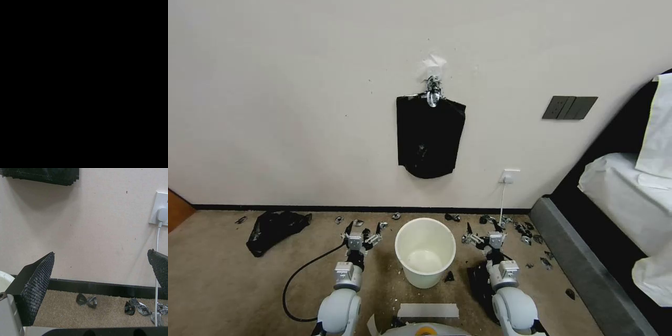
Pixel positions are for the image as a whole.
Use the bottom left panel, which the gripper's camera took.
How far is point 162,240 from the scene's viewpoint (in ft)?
1.491

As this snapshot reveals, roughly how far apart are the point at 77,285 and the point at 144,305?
1.112ft

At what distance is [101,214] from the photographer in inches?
17.11

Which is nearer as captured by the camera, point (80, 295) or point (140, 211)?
point (140, 211)

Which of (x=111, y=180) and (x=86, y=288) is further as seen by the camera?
(x=86, y=288)

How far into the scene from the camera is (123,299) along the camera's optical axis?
55.4 centimetres

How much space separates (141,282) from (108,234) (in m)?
0.264

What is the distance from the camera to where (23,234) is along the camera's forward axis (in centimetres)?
49.7

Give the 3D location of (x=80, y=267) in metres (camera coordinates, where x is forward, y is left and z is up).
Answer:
(0.543, 0.015, -0.055)

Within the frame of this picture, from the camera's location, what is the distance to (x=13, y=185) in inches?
16.65

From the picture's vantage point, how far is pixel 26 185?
420mm

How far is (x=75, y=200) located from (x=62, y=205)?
2.06 inches

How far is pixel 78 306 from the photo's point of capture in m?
0.534

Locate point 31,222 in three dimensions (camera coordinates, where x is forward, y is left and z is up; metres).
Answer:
(0.474, 0.216, 0.091)

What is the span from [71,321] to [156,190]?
1.679 ft

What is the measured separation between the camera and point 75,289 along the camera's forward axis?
583mm
